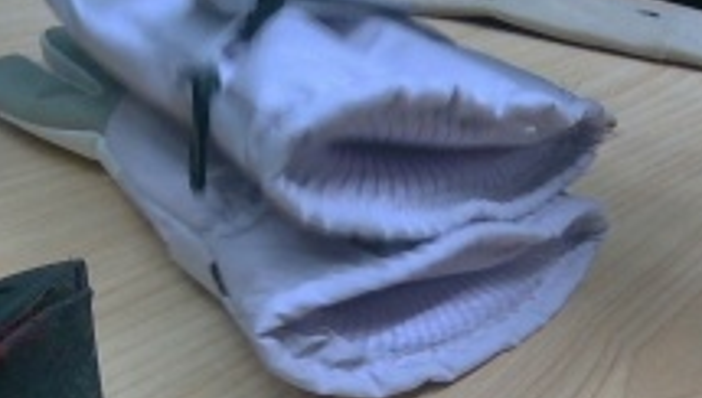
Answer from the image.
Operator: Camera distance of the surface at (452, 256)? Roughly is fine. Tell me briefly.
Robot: 17 centimetres or so.
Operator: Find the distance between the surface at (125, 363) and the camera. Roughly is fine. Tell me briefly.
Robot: 18 centimetres from the camera.
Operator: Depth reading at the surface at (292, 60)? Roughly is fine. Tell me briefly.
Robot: 17 centimetres from the camera.
